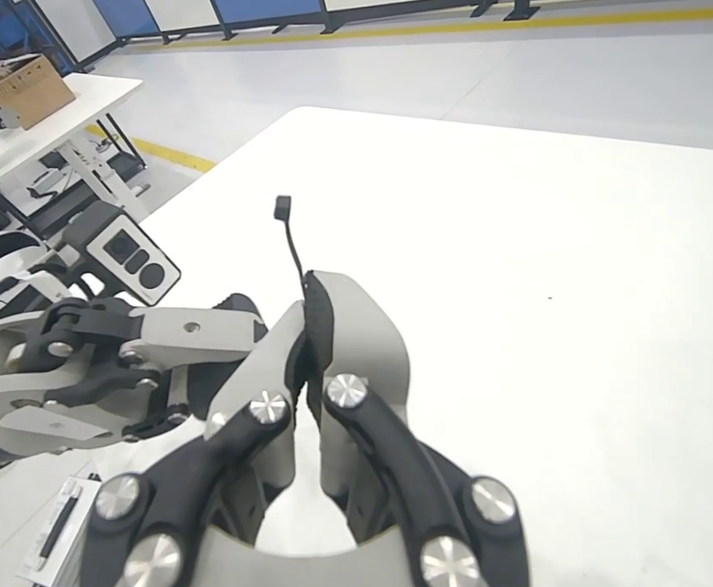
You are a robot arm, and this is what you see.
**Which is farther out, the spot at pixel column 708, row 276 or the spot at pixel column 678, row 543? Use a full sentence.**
Seen from the camera, of the spot at pixel column 708, row 276 and the spot at pixel column 678, row 543 the further one is the spot at pixel column 708, row 276.

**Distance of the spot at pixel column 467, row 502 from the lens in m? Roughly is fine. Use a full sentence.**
The camera sees the spot at pixel column 467, row 502 at a depth of 0.07 m.

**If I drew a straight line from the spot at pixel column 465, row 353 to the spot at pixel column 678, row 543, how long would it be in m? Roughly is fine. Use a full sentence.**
The spot at pixel column 678, row 543 lies at a distance from the spot at pixel column 465, row 353 of about 0.16 m.

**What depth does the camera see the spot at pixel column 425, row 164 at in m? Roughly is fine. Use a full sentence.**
From the viewpoint of this photo, the spot at pixel column 425, row 164 is 0.47 m away.

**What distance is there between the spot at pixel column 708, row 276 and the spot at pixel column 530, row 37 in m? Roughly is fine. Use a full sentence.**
As the crow flies, the spot at pixel column 708, row 276 to the spot at pixel column 530, row 37 is 2.12 m.

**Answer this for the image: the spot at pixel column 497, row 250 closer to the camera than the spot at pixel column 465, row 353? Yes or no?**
No.

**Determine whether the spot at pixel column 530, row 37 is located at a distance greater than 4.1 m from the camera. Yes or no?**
No.

